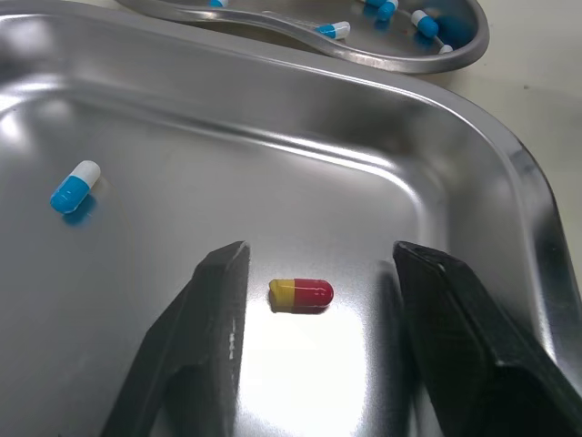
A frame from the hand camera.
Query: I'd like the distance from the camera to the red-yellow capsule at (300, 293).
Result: 9.7 centimeters
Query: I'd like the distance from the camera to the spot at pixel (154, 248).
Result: 10.5 centimeters
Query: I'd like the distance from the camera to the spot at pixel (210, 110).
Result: 13.6 centimeters
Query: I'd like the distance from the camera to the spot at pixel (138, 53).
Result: 13.0 centimeters
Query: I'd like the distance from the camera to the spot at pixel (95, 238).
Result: 10.6 centimeters
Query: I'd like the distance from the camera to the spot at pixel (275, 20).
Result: 13.9 centimeters
